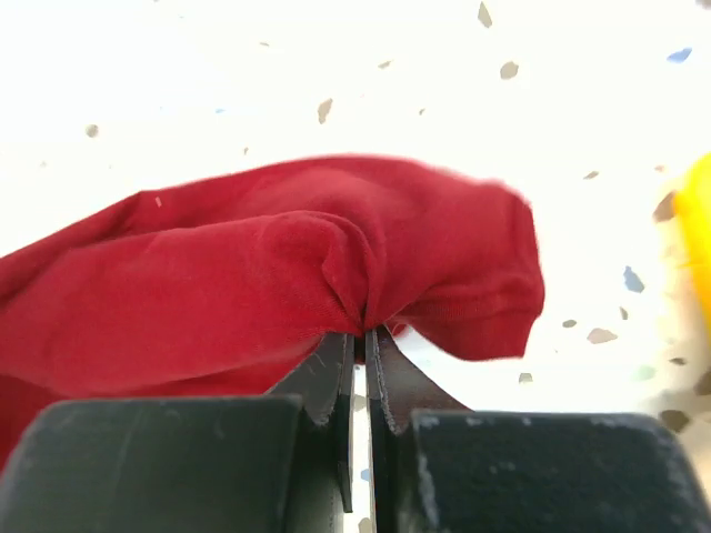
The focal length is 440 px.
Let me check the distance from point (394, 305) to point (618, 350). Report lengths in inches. around 8.8in
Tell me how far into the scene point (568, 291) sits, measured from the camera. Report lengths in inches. around 12.0in
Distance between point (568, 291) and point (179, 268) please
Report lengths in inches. around 10.0in
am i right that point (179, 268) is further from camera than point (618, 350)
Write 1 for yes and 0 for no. 0
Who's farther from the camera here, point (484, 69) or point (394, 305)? point (484, 69)
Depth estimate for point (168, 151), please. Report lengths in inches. around 14.5in
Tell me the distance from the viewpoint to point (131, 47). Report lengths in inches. around 14.8in
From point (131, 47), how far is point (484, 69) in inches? around 11.9in
